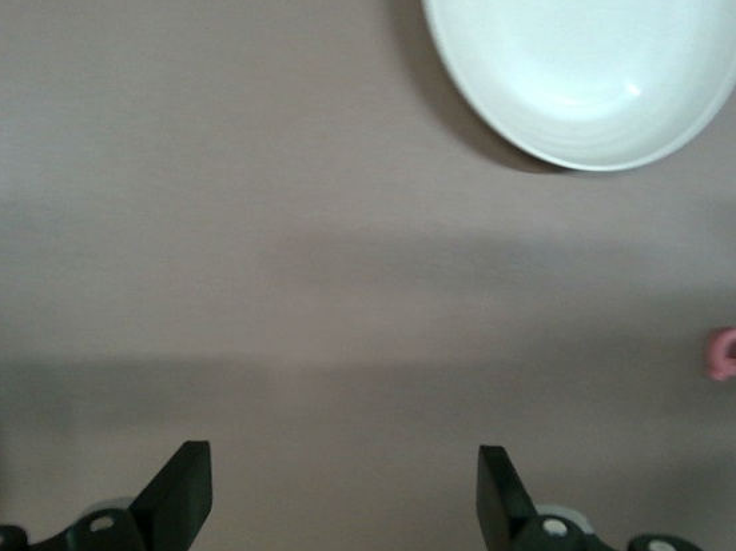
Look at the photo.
Q: Depth reading at the spot at pixel (588,182)?
A: Judging by eye, the spot at pixel (588,182) is 30.8 centimeters from the camera.
Q: which is nearer, the spot at pixel (209,531) or the spot at pixel (16,216)
A: Of the two, the spot at pixel (209,531) and the spot at pixel (16,216), the one nearest the camera is the spot at pixel (16,216).
Q: Find how much deeper the spot at pixel (347,490) is than the spot at pixel (4,291) in this image.
A: The camera's distance to the spot at pixel (347,490) is greater than its distance to the spot at pixel (4,291) by 5.2 centimeters.
Q: how far is the spot at pixel (4,291) from the spot at pixel (588,182) in real life
A: The actual distance between the spot at pixel (588,182) and the spot at pixel (4,291) is close to 31.6 centimeters.
Q: Please report the distance between the lens and the spot at pixel (174,151).
A: The distance from the camera to the spot at pixel (174,151) is 25.3 centimeters.
